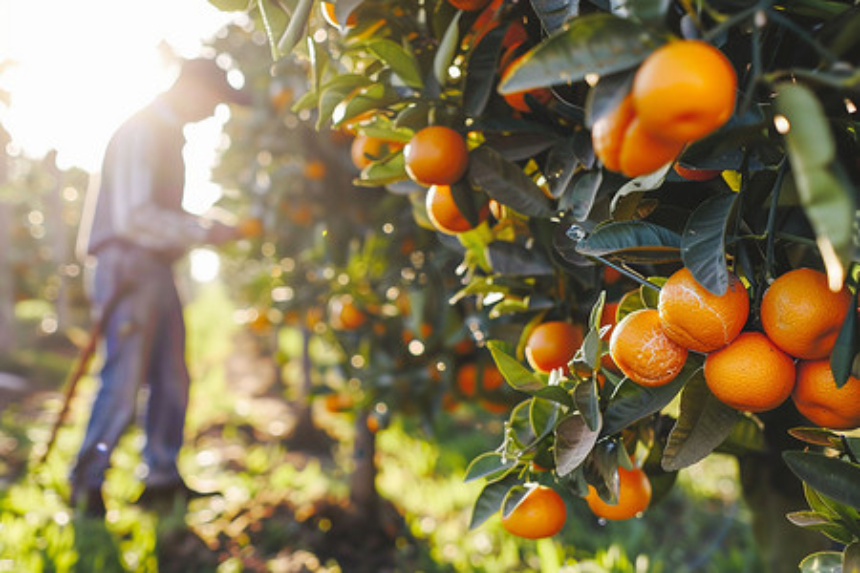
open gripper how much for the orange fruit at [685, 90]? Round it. Edge to edge, the orange fruit at [685, 90] spans 7 cm.
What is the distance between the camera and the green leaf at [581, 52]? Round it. The range from the camera to the green leaf at [581, 52] is 59 cm.
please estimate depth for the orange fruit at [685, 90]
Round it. From the lens, the orange fruit at [685, 90] is about 55 cm away.
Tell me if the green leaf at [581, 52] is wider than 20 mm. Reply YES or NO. YES
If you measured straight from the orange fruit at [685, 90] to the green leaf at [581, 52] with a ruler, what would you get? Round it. The orange fruit at [685, 90] and the green leaf at [581, 52] are 8 cm apart.
